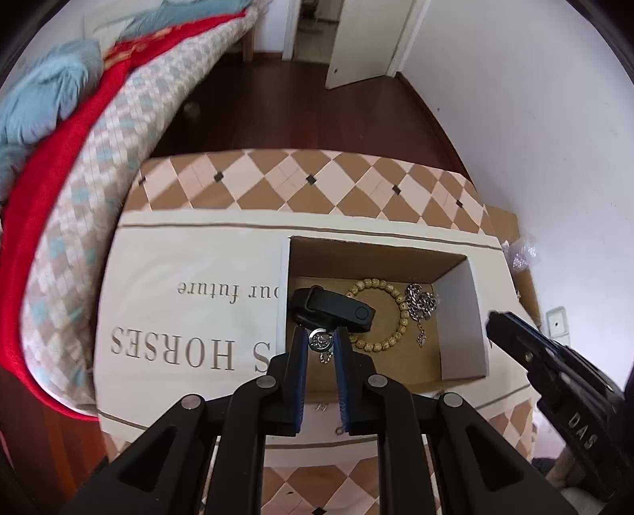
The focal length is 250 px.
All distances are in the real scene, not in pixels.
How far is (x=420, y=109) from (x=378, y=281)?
1.672m

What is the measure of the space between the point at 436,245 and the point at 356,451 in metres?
0.267

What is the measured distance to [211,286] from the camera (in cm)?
23.1

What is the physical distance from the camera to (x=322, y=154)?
1.104ft

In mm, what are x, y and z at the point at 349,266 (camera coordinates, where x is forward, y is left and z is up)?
(231, -30, -8)

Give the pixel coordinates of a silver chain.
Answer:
(420,303)

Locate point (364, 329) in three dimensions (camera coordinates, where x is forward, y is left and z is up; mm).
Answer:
(190, -38, -58)

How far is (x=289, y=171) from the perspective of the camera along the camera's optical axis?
12.31 inches

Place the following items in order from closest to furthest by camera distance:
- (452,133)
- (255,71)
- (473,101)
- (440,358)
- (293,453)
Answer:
(293,453), (440,358), (473,101), (452,133), (255,71)

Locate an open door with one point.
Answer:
(364, 38)

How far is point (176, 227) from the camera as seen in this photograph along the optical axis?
25.3cm

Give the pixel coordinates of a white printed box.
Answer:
(175, 317)

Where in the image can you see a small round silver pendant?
(321,341)

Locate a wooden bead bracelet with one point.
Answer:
(404, 314)

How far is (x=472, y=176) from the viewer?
0.993 metres

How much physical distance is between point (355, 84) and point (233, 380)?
185.3 centimetres

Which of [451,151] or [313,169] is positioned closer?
[313,169]

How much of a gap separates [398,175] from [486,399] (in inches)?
13.48

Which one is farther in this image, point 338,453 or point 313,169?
point 313,169

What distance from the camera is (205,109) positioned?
105.6cm

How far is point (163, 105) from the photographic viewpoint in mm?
394

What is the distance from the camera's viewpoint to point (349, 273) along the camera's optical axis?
244mm
